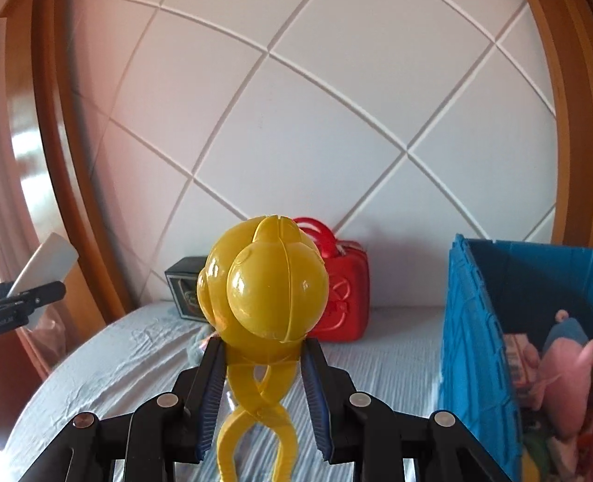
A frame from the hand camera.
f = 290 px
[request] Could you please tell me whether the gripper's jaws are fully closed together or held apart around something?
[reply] Held apart around something
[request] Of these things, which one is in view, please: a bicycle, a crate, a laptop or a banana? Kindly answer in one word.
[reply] Crate
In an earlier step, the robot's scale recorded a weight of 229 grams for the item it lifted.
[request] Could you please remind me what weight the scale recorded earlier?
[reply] 229 grams
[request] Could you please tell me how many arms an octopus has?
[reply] Eight arms
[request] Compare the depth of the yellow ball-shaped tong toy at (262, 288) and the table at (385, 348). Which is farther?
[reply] the table
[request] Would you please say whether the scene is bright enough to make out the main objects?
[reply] Yes, it is bright enough
